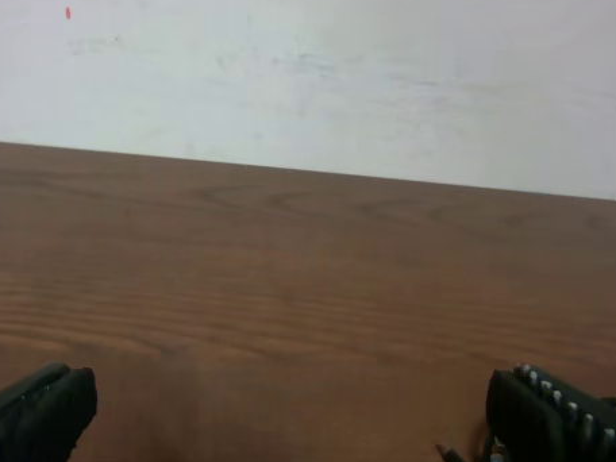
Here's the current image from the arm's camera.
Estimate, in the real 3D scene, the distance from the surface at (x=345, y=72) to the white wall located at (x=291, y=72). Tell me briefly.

Straight line: 6.9 cm.

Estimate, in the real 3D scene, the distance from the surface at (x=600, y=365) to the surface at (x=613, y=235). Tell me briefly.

Straight line: 30.3 cm.

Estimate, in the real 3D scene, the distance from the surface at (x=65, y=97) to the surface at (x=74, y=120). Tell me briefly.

Straight line: 3.0 cm.

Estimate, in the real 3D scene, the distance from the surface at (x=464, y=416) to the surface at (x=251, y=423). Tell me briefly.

Straight line: 14.6 cm.

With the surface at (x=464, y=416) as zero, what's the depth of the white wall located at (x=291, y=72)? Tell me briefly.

Roughly 24.9 cm.

